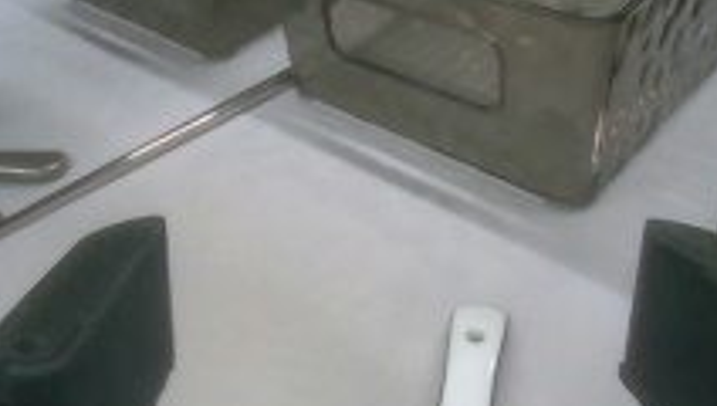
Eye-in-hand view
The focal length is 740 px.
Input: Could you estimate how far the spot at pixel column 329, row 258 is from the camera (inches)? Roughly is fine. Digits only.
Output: 10
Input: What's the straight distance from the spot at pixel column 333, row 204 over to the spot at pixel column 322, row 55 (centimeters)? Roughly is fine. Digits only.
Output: 7
